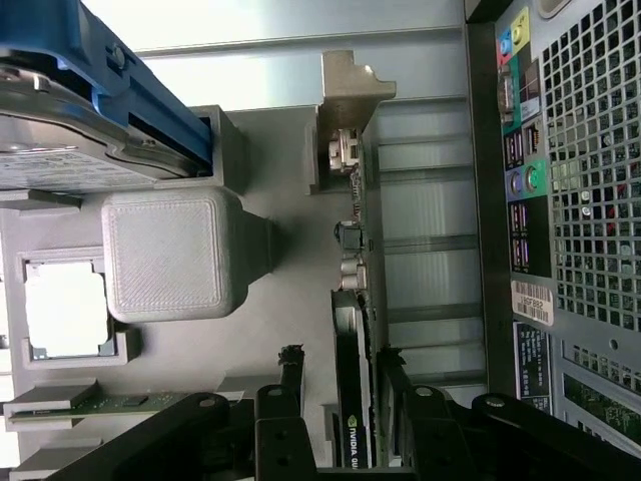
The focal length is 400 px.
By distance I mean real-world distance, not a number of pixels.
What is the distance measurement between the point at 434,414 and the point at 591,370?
12.0 cm

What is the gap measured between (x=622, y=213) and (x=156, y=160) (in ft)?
0.547

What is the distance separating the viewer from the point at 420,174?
0.227 metres

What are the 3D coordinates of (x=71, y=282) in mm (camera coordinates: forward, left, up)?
(209, 132, -20)

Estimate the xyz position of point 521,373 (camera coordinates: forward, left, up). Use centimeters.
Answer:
(21.0, -10.9, -6.9)

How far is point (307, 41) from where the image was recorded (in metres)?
0.227

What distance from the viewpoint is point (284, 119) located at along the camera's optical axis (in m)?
0.224

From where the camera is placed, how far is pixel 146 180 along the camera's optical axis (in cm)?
18.9

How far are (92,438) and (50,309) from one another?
0.080 m

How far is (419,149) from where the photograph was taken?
8.93 inches

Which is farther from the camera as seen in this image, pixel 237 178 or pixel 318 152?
pixel 237 178

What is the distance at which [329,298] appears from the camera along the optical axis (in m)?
0.224

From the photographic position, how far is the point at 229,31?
8.98 inches

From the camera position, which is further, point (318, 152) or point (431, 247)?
point (431, 247)

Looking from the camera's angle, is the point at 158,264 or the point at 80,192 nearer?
the point at 158,264

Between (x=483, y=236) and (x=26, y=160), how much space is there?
8.04 inches

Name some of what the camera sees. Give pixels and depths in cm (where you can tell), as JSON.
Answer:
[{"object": "grey block", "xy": [165, 252], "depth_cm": 8.4}, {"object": "gpu", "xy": [353, 402]}]

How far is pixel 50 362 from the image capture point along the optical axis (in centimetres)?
21.1
